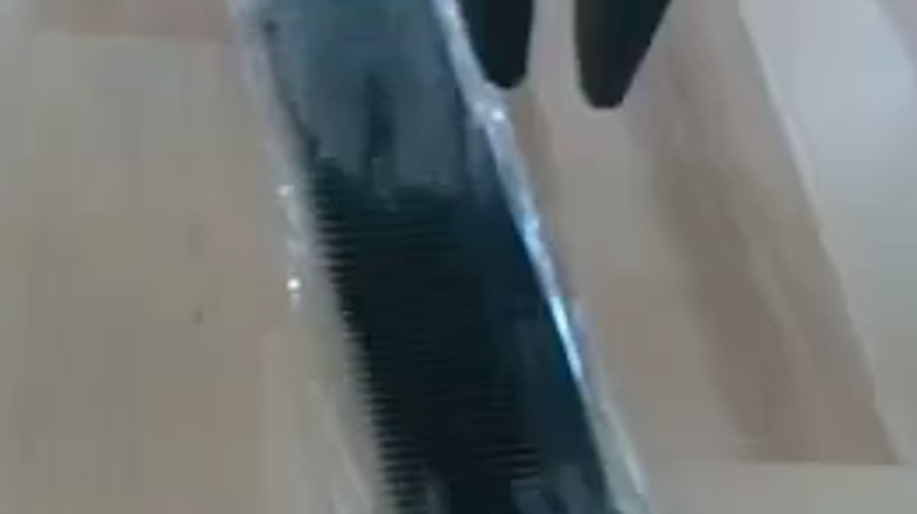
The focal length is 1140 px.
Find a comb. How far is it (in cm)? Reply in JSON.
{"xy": [470, 389], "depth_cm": 14.8}
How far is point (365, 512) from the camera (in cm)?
13.7
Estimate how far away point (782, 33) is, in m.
0.215
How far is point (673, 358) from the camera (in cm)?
16.1
